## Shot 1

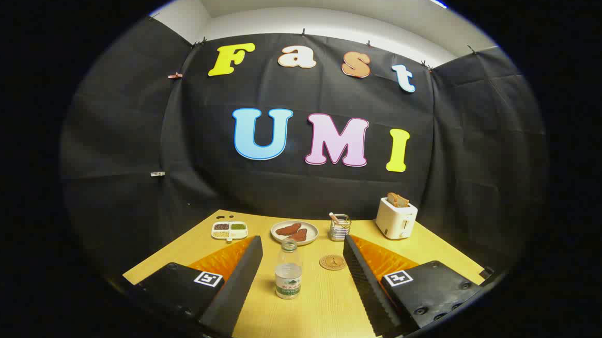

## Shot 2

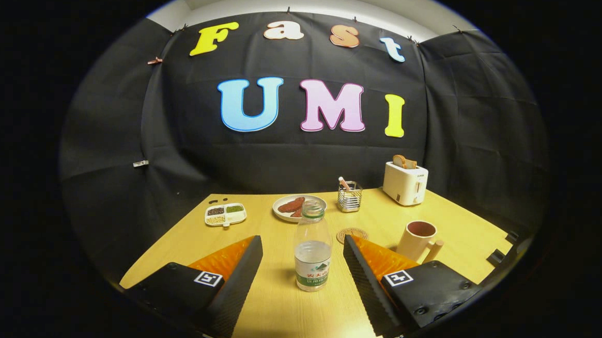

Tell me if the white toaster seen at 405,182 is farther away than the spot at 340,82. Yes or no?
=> no
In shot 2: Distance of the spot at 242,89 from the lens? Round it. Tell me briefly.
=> Roughly 27 inches from the viewpoint.
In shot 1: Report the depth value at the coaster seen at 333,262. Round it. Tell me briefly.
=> Estimated at 19 inches.
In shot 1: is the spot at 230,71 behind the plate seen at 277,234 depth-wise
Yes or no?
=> yes
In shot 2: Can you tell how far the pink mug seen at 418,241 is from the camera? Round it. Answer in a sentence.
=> I'd estimate 10 inches.
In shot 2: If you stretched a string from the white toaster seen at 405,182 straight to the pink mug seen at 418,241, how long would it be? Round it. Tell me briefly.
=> About 15 inches apart.
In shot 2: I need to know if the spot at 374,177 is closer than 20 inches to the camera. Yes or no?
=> no
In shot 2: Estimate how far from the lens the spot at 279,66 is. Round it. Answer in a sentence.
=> Its depth is about 28 inches.
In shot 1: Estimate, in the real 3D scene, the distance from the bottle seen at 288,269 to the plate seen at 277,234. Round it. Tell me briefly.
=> Somewhere around 15 inches.
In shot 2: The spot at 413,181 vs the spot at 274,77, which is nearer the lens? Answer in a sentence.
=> Pretty sure it's the spot at 413,181.
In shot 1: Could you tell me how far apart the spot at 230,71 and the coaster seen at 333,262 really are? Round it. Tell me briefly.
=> About 48 inches.
